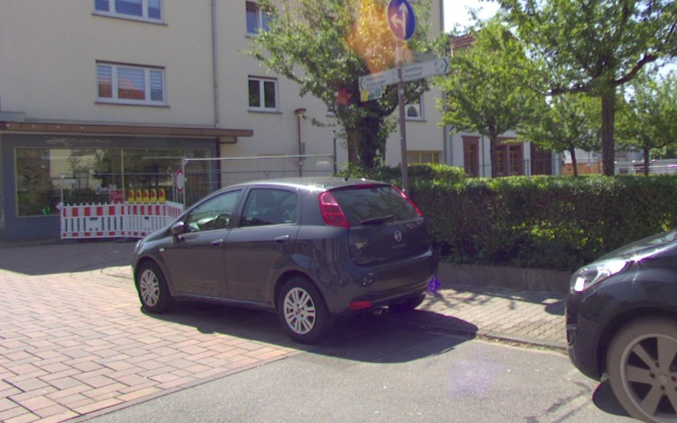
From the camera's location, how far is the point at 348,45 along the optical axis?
10.8 m

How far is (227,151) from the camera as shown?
2421 cm

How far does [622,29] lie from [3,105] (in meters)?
18.3

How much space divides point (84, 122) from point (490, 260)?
17.0 m

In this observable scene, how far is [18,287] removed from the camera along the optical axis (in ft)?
32.9

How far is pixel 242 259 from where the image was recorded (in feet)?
20.5

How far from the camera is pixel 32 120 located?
66.1ft

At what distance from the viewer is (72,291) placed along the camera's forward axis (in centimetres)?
962

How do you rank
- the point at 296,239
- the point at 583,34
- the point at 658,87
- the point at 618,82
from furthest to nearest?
1. the point at 658,87
2. the point at 583,34
3. the point at 618,82
4. the point at 296,239

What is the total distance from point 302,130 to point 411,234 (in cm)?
2066

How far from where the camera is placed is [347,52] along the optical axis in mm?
10361

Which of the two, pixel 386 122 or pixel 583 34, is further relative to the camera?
pixel 386 122

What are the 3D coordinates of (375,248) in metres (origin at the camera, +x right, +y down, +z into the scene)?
(0.35, 0.33, 5.75)

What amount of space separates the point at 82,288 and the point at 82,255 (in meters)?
5.51

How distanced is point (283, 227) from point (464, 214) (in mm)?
3003

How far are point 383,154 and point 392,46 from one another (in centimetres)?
176

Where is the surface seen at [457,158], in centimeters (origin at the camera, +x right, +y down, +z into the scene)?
(614, -262, 3216)

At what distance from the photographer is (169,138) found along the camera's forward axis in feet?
74.7

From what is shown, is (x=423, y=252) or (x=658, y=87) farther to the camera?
(x=658, y=87)

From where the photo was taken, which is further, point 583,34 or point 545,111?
point 545,111

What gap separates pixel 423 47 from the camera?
9.63 m

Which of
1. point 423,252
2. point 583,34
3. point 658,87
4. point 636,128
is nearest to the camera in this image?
point 423,252

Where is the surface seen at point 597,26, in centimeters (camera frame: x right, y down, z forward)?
(291, -202, 684)
